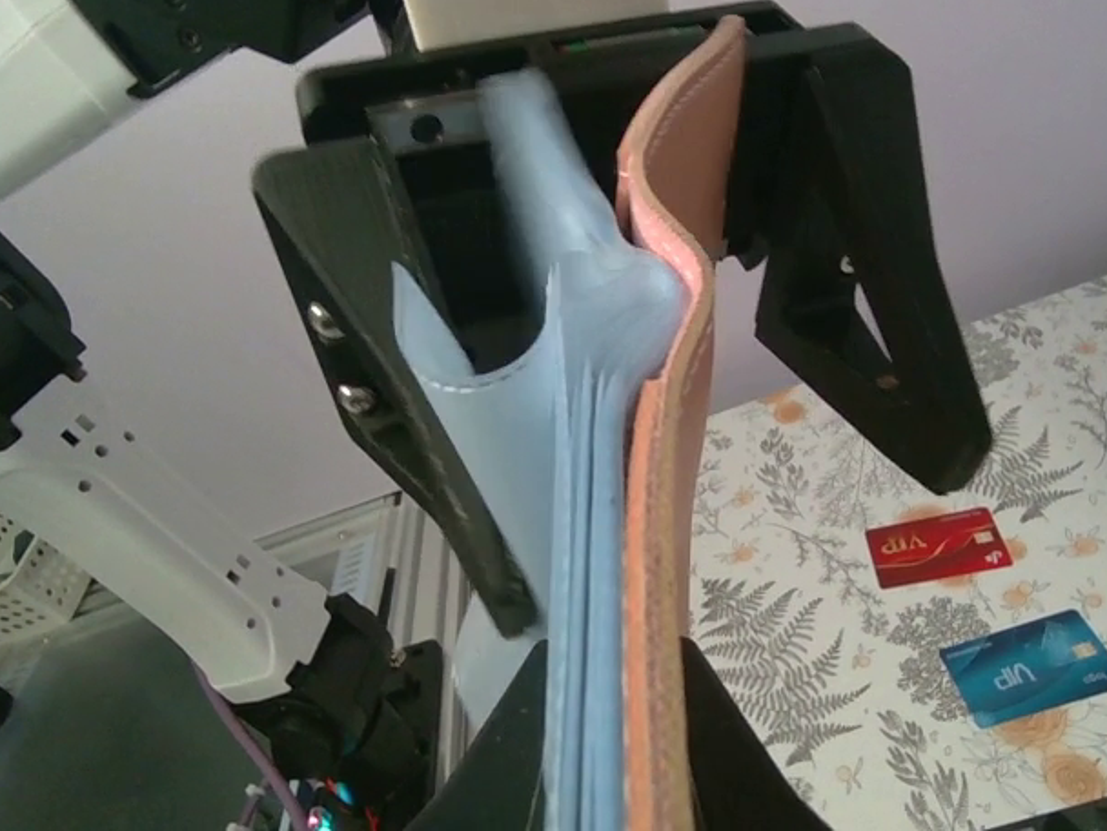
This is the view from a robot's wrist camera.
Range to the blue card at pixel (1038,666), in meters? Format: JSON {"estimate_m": 0.450}
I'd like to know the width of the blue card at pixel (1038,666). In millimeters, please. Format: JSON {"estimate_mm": 50}
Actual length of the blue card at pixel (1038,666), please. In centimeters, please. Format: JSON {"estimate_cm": 8.5}
